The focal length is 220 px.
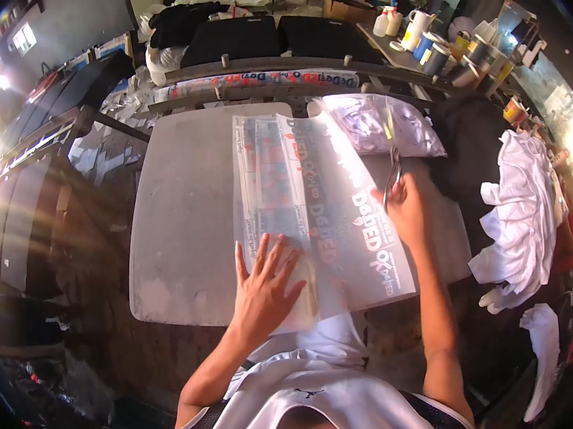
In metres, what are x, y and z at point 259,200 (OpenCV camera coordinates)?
(-0.056, -0.029, 0.458)

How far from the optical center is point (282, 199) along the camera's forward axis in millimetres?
461

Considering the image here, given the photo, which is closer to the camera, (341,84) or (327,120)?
(327,120)

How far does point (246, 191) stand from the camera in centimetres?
46.4

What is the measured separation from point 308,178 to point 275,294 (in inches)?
10.31

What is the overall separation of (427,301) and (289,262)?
0.892ft

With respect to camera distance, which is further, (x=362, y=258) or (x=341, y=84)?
(x=341, y=84)

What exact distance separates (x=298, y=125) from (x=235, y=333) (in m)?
0.486

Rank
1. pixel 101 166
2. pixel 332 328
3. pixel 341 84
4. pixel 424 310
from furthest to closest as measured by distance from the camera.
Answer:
pixel 101 166
pixel 341 84
pixel 332 328
pixel 424 310

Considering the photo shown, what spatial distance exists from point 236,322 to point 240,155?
1.160 ft

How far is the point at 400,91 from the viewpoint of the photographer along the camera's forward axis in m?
1.343

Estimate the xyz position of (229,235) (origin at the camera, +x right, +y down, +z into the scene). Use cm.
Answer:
(-11.3, 4.2, 42.9)

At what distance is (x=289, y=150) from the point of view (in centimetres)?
49.8

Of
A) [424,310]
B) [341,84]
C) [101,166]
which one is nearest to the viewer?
[424,310]

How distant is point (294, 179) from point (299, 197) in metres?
0.042

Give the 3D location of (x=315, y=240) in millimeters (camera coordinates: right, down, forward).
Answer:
(58, 52, 439)

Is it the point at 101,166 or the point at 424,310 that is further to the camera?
the point at 101,166

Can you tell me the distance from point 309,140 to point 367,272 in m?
0.337

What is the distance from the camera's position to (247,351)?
0.999ft

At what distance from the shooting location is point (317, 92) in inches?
23.92

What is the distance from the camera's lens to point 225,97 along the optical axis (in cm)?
56.7

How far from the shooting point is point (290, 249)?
1.355 feet

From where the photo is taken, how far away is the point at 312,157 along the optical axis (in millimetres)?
509
